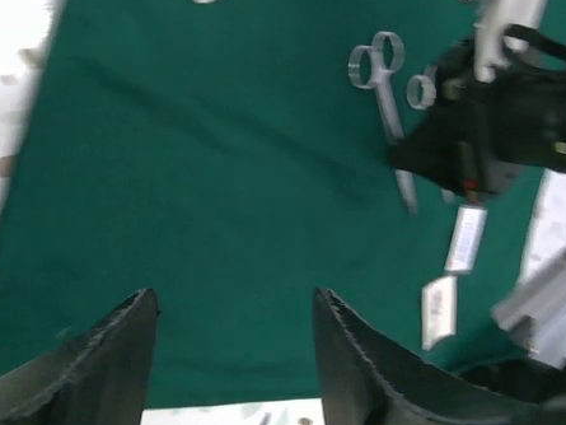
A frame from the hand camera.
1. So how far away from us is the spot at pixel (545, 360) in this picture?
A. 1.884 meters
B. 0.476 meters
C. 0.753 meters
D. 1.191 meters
C
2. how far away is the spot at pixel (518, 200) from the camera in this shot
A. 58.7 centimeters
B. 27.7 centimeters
A
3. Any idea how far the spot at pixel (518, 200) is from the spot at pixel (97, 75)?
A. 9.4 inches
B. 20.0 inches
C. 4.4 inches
B
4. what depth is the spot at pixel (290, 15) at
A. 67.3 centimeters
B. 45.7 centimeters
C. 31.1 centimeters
C
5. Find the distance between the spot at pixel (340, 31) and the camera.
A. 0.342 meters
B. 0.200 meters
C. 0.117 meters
A
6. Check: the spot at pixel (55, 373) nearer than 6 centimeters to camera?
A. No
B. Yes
A
